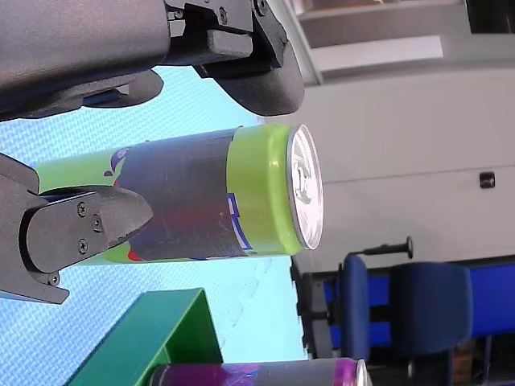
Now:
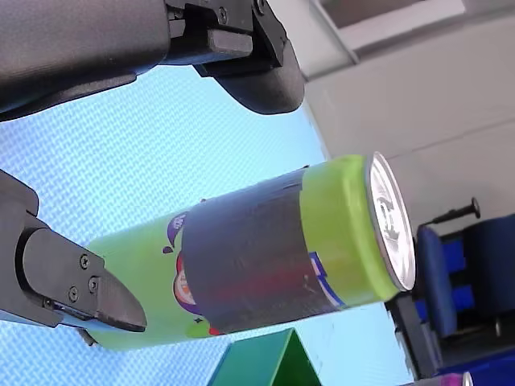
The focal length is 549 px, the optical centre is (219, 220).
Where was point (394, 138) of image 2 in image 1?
[342, 164]
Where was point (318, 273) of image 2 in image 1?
[232, 212]
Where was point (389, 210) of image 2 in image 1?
[306, 176]
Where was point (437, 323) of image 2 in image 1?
[348, 349]
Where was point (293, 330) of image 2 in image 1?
[202, 290]
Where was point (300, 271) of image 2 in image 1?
[217, 208]
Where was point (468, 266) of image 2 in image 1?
[391, 303]
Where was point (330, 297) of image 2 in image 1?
[239, 238]
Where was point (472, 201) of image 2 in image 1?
[407, 240]
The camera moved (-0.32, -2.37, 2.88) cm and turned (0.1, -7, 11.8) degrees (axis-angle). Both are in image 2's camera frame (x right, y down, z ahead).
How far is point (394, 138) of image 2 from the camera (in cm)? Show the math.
Same point in image 1: (342, 164)
Lens distortion: too large to triangulate
Estimated depth ~ 241.0 cm
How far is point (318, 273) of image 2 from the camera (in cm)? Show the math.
Same point in image 1: (232, 212)
Lens distortion: small
With the camera's turn undone = (232, 212) rotated by (-0.1, 7, -11.8) degrees = (297, 203)
Shift in y = 203 - 273 = -70 px
Pixels from centre = 203 - 220 = -17 px
Depth = (focal length * move down - pixels from centre * move ahead) / shift = (549 * (-2.37) - (-17) * 2.88) / (-70) = (-1301.13 - (-48.96)) / (-70) = -1252.17 / (-70) = 17.9 cm
